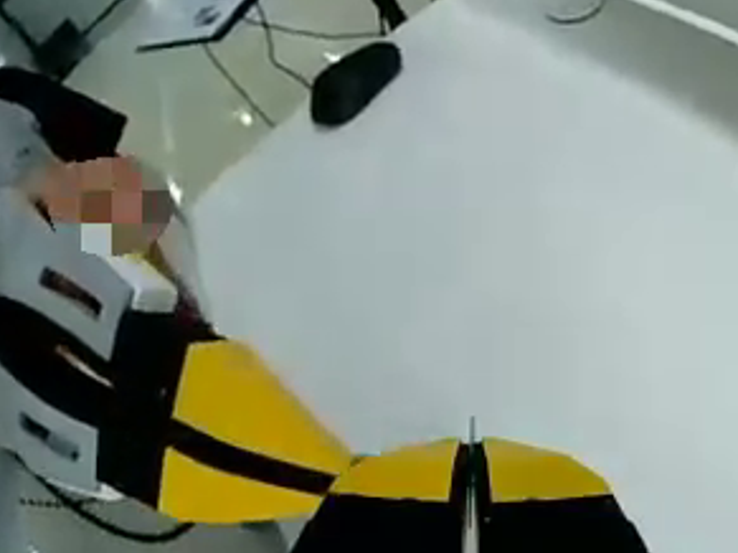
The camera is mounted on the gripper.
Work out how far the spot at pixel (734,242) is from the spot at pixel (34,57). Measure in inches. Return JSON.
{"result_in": 269.7}
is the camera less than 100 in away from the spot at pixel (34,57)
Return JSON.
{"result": false}
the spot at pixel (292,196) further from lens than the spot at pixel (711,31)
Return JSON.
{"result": true}
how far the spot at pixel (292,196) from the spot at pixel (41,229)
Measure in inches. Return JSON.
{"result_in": 12.5}
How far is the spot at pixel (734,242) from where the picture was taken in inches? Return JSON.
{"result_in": 8.9}
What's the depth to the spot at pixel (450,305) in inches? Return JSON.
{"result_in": 12.1}
